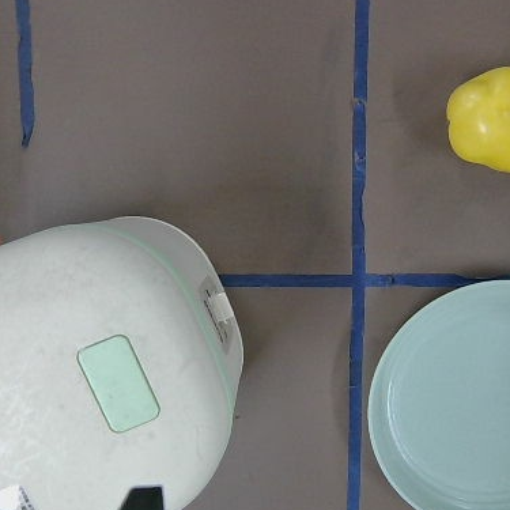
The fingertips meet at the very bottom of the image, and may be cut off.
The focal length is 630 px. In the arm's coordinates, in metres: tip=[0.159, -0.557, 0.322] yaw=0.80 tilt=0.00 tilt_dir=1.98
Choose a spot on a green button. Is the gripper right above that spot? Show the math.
Green button: pixel (114, 373)
Spot straight below the gripper: (322, 304)
Offset right in the picture ≈ -0.104 m
Offset up in the picture ≈ -0.003 m
Picture right, in the arm's axes = (cos(yaw), sin(yaw)) = (cos(0.80), sin(0.80)) = (0.697, 0.717)
Picture up, in the arm's axes = (-sin(yaw), cos(yaw)) = (-0.717, 0.697)
Move = offset right × picture right + offset up × picture up = -0.104 × (0.697, 0.717) + (-0.003) × (-0.717, 0.697) = (-0.070, -0.077) m
Target = tip + move = (0.159, -0.557) + (-0.070, -0.077) = (0.089, -0.634) m
Length of the move = √((-0.070)² + (-0.077)²) = 0.104 m
Lined up (within 0.02 m)? 0.104 ≥ 0.02, so no
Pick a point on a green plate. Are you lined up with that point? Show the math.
Green plate: pixel (501, 393)
Spot straight below the gripper: (322, 304)
Offset right in the picture ≈ 0.140 m
Offset up in the picture ≈ -0.073 m
Picture right, in the arm's axes = (cos(yaw), sin(yaw)) = (cos(0.80), sin(0.80)) = (0.697, 0.717)
Picture up, in the arm's axes = (-sin(yaw), cos(yaw)) = (-0.717, 0.697)
Move = offset right × picture right + offset up × picture up = 0.140 × (0.697, 0.717) + (-0.073) × (-0.717, 0.697) = (0.150, 0.049) m
Target = tip + move = (0.159, -0.557) + (0.150, 0.049) = (0.309, -0.508) m
Length of the move = √(0.150² + 0.049²) = 0.158 m
Lined up (within 0.02 m)? 0.158 ≥ 0.02, so no
